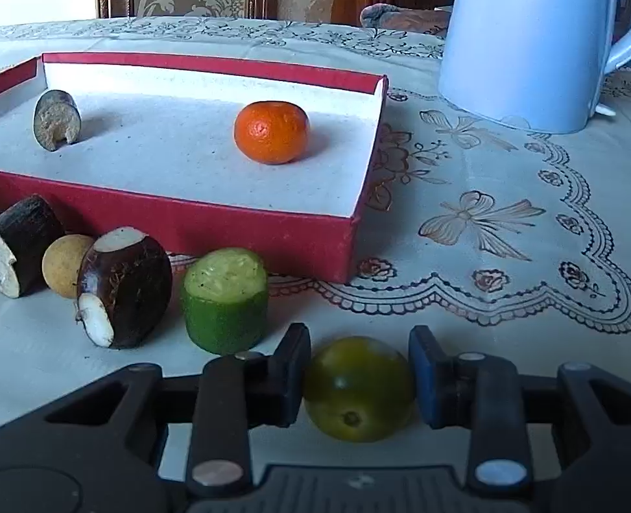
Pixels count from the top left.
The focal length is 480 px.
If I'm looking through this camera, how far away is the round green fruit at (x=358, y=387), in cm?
12
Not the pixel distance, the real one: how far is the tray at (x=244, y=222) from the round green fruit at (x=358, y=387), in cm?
9
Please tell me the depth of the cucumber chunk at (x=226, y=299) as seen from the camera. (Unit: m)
0.16
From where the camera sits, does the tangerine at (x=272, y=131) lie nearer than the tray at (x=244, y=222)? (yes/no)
No
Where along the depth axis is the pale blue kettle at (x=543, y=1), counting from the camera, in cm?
29
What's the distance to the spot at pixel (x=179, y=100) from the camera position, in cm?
34
